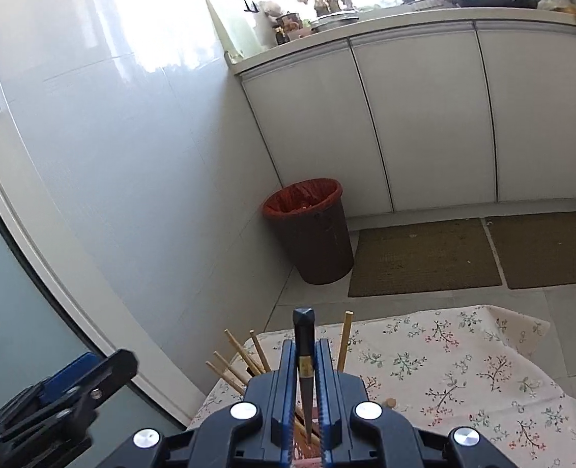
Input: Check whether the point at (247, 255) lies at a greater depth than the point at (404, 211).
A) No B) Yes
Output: A
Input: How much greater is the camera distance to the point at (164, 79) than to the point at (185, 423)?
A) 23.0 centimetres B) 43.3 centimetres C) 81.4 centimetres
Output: A
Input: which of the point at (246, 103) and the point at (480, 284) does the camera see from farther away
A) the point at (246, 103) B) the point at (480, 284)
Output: A
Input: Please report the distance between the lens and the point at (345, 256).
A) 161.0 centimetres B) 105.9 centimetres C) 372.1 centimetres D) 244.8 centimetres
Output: B
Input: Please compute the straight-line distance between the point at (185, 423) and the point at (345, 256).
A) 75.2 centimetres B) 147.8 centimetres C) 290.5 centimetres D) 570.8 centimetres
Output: A
